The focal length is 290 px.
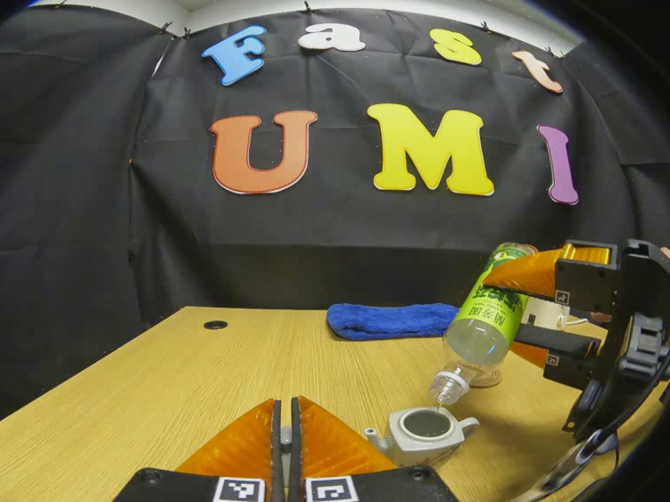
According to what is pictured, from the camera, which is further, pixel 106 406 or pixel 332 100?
pixel 332 100

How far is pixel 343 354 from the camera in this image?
0.434 m

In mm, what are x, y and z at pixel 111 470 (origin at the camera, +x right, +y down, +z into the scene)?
(-172, 198, 105)

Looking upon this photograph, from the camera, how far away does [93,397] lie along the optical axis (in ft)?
0.662

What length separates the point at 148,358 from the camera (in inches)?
13.42

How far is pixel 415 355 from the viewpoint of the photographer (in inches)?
17.01

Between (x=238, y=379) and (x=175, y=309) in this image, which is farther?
(x=175, y=309)

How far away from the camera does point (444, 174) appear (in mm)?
689

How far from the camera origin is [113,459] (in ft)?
0.391

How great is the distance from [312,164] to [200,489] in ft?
2.433

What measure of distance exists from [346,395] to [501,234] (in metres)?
0.639

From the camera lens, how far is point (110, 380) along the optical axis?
251 millimetres

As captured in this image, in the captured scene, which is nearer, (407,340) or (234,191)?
(407,340)

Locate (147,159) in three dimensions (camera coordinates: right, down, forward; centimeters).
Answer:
(-53.5, -33.6, 67.8)

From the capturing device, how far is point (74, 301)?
483 millimetres

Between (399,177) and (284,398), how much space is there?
616 mm

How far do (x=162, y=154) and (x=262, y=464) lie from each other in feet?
2.897
